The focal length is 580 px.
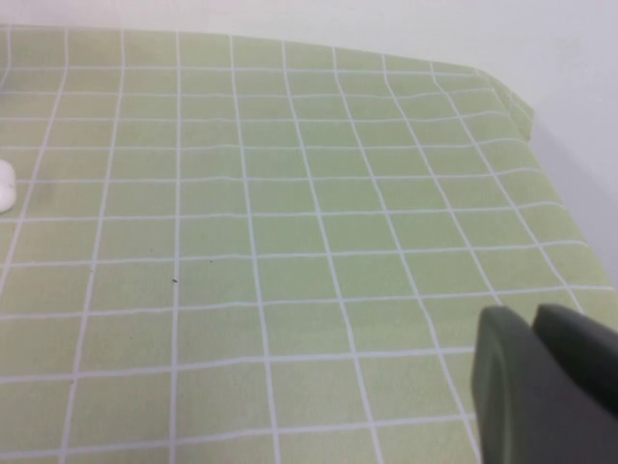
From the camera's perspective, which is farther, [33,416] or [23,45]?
[23,45]

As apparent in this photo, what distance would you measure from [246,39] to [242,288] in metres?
0.326

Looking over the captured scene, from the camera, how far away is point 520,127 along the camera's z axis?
0.642m

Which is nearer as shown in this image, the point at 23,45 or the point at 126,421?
the point at 126,421

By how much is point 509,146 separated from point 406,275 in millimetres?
218

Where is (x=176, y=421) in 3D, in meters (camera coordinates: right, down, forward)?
(-0.066, 0.097, 0.309)

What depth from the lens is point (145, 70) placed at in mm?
576

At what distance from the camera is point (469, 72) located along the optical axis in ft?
2.108

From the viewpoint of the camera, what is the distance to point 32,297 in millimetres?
356

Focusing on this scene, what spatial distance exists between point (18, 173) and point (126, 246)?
4.64 inches

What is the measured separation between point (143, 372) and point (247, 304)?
0.266ft

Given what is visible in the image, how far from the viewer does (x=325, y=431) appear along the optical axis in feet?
1.042

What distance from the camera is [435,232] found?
46.3 centimetres

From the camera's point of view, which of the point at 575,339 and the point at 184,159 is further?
the point at 184,159

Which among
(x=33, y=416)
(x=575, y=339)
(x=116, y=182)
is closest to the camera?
(x=575, y=339)

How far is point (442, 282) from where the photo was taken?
0.421 metres

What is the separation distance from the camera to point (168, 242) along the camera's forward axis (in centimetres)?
41.3

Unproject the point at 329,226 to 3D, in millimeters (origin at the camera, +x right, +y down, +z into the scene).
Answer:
(23, -9, 450)

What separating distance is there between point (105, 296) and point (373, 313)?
173 millimetres

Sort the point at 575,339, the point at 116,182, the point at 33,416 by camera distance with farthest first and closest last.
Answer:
the point at 116,182, the point at 33,416, the point at 575,339

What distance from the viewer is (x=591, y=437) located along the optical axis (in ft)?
0.229

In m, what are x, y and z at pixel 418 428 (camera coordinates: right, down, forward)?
(0.066, 0.107, 0.328)

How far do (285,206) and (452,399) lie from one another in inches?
7.72
